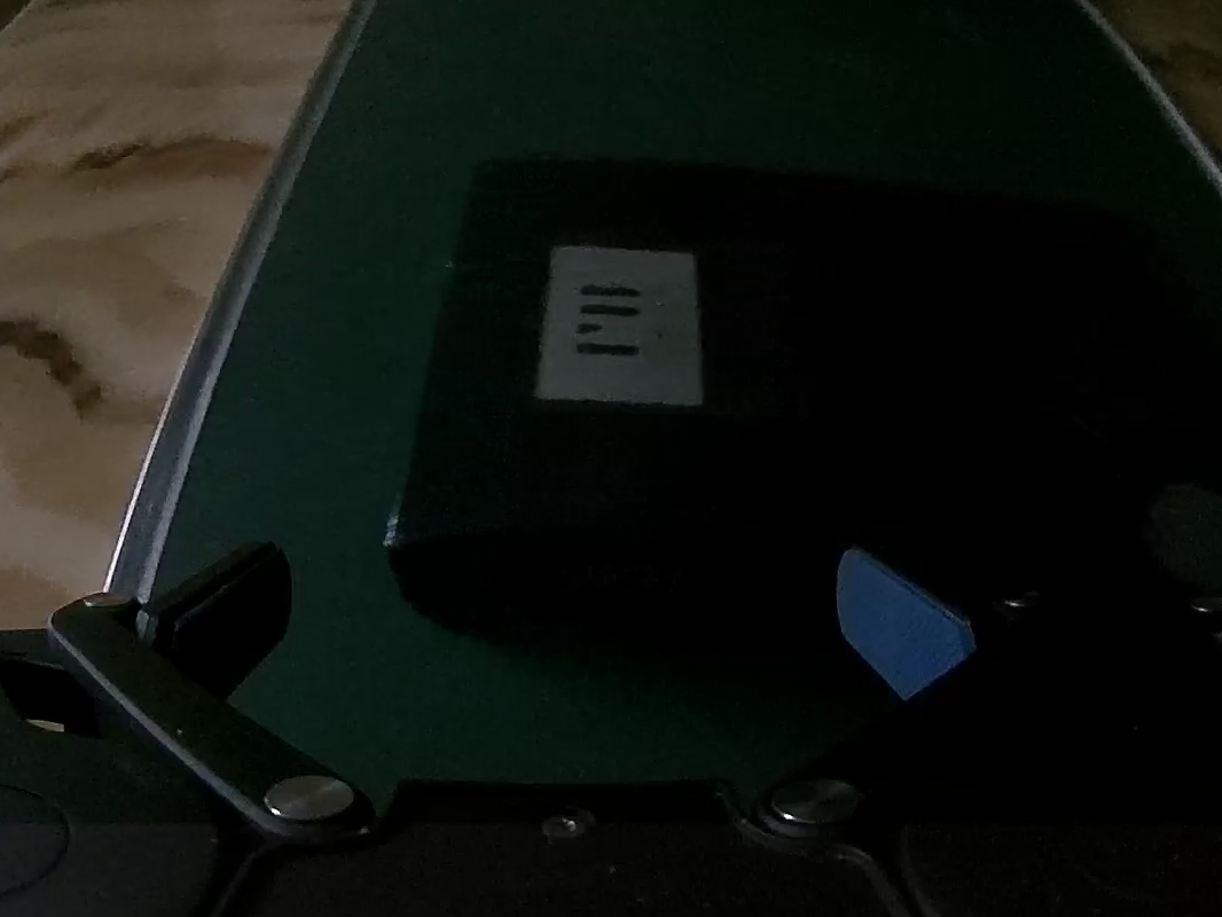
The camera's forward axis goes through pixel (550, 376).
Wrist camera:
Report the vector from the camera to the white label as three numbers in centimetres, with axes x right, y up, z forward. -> (1.8, 0.6, 26.3)
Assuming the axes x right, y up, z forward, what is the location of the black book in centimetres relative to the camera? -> (7.9, -1.9, 24.3)
